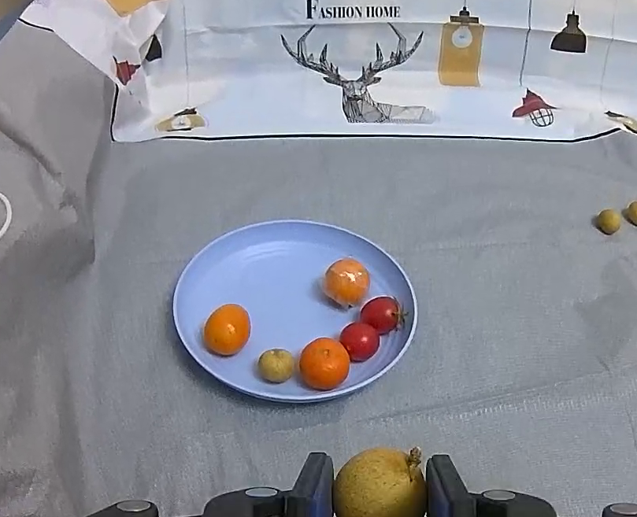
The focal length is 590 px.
At what distance from the camera does the point at (596, 195) appear?
(A) 614 millimetres
(B) 1932 millimetres
(C) 1089 millimetres
(D) 346 millimetres
Answer:
(A) 614 millimetres
I want to know how far the blue plate located at (235, 265) is from the camera.
(A) 493 millimetres
(B) 347 millimetres
(C) 244 millimetres
(D) 171 millimetres
Answer:
(A) 493 millimetres
quick q: the small yellow-green fruit located at (379, 496) under 300 millimetres from the cam?
(A) Yes
(B) No
Answer:
(A) Yes
